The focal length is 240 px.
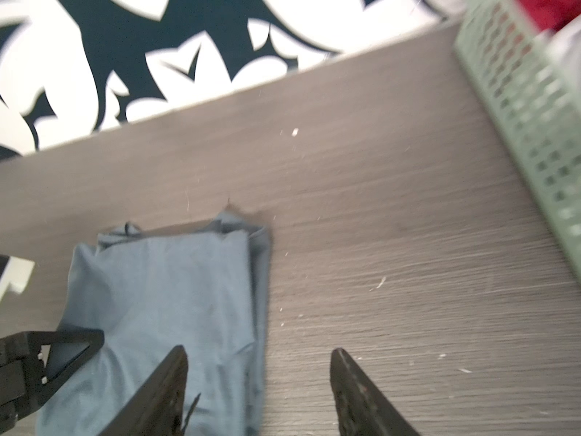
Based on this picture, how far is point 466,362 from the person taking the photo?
0.231 meters

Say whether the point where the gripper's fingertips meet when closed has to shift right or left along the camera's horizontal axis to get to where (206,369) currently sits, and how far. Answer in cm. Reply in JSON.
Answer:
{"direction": "left", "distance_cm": 7.8}

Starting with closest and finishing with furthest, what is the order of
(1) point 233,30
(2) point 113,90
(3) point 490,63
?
1. (3) point 490,63
2. (1) point 233,30
3. (2) point 113,90

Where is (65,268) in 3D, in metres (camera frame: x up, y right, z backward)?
(-0.071, -0.340, -0.328)

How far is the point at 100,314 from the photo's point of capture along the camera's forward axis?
0.279 m

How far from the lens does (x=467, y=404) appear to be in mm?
220

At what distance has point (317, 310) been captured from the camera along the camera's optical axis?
0.261 metres

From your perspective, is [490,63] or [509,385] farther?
[490,63]

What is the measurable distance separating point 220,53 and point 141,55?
122mm

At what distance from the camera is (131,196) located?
0.357 meters

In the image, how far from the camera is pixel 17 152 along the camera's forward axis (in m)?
0.464

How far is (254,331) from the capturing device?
260 mm

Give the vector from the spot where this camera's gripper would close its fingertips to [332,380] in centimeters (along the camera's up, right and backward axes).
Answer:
(-0.6, 2.9, -0.2)

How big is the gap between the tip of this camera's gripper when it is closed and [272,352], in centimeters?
17.8

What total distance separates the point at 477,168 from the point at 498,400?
204 millimetres

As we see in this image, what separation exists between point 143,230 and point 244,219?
15.5 centimetres

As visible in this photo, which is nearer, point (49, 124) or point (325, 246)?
point (325, 246)

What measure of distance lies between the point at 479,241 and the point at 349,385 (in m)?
0.251

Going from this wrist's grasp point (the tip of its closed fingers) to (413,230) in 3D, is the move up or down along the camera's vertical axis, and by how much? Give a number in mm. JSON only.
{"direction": "up", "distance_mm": 38}

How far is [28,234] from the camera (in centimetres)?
36.5

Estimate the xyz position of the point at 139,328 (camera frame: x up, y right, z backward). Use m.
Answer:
(-0.124, -0.181, -0.270)

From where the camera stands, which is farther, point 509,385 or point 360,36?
point 360,36

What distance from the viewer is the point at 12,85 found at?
0.353 metres

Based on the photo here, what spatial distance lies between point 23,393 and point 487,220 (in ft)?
1.478

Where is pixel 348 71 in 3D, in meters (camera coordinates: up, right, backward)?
(0.201, 0.082, -0.374)

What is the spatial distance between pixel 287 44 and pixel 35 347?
466mm

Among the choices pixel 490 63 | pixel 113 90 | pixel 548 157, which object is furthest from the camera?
pixel 113 90
